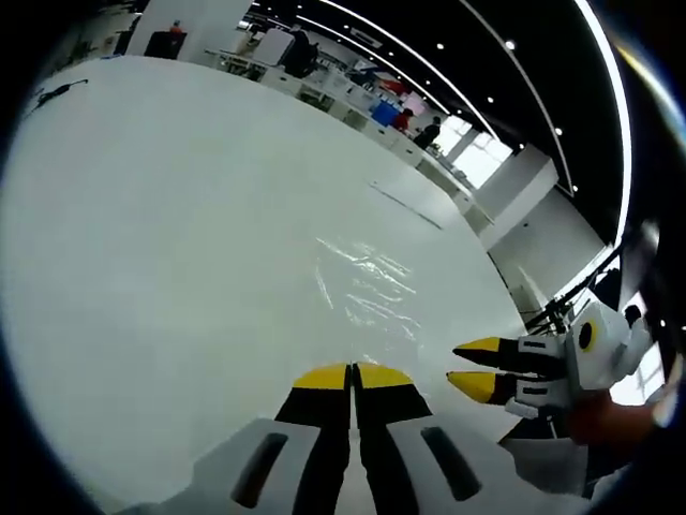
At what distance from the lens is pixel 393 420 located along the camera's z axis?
0.06 m

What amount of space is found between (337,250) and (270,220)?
94mm

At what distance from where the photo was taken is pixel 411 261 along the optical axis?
0.40 meters

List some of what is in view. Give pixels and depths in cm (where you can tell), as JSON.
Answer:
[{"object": "clear plastic zip bag", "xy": [363, 284]}, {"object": "white table", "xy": [162, 236], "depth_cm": 15.9}]

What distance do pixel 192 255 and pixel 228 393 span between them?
0.12 m

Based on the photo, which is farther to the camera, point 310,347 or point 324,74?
point 324,74

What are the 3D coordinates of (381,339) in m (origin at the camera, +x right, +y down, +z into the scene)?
(0.036, 0.090, 0.241)

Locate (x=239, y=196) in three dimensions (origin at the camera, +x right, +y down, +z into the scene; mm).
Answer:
(-135, -77, 252)

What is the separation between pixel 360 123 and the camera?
6.610 feet

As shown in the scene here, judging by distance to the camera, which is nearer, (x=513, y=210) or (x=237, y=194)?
(x=237, y=194)

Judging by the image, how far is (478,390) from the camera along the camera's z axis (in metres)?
0.14

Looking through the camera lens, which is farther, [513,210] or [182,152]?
[513,210]

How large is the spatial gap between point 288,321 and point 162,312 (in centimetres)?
11.2

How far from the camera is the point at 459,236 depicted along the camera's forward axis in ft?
2.50

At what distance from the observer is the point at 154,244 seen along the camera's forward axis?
0.15 meters

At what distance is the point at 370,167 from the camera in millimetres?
632

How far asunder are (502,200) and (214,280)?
437.7 cm

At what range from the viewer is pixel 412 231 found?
0.50m
